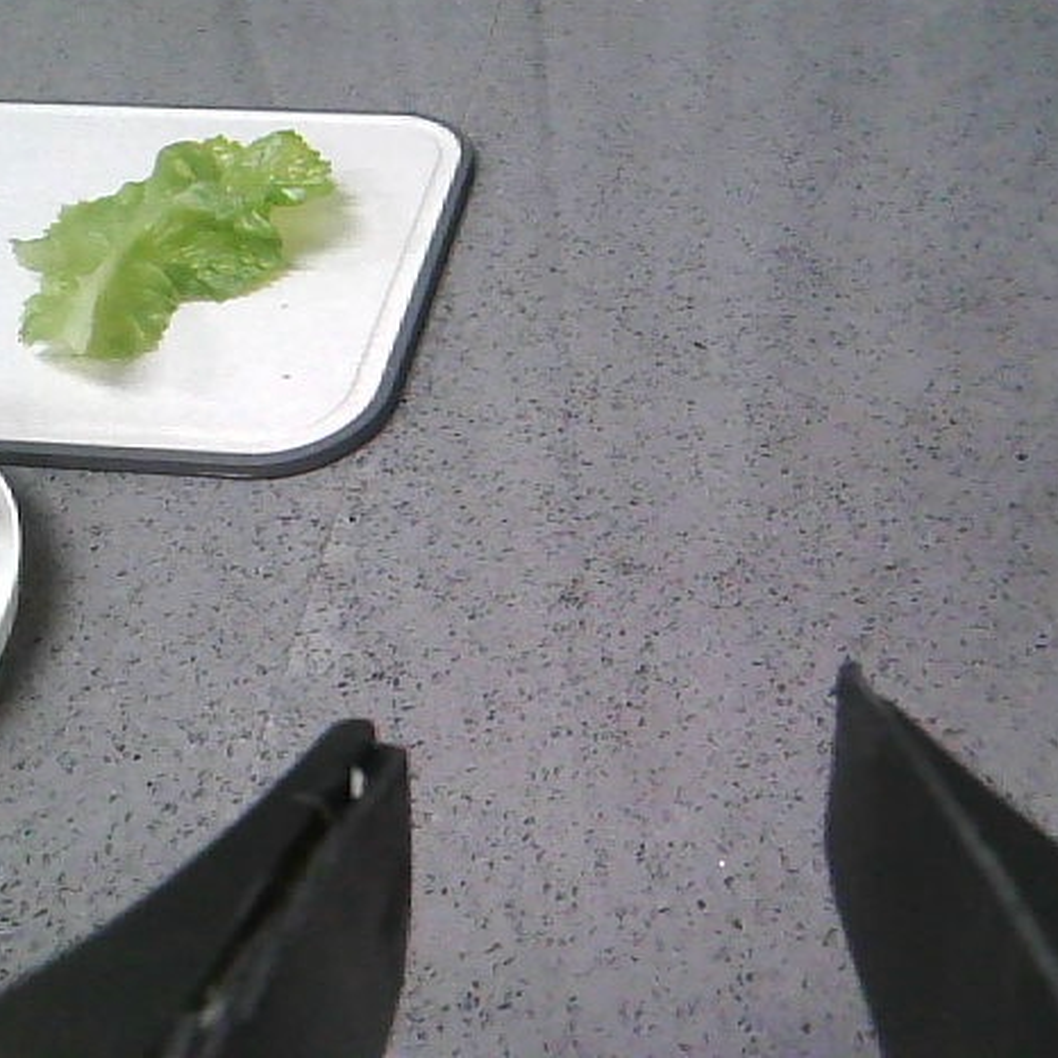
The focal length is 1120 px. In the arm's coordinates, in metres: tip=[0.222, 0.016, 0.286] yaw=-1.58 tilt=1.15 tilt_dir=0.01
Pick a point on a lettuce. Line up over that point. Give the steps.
Lettuce: at (166, 241)
Going straight down, the gripper lands: below the image
Error right in the image: about -0.184 m
Error up in the image: about 0.338 m
Image right, in the arm's axes = (cos(yaw), sin(yaw)) = (cos(-1.58), sin(-1.58)) = (-0.009, -1.000)
Image up, in the arm's axes = (-sin(yaw), cos(yaw)) = (1.000, -0.009)
Move = error right * image right + error up * image up = -0.184 * (-0.009, -1.000) + 0.338 * (1.000, -0.009) = (0.340, 0.181) m
Goal = tip + move = (0.222, 0.016) + (0.340, 0.181) = (0.562, 0.197) m
Length of the move = sqrt(0.340^2 + 0.181^2) = 0.385 m
Lined up before the move (within 0.02 m)? 0.385 >= 0.02, so no
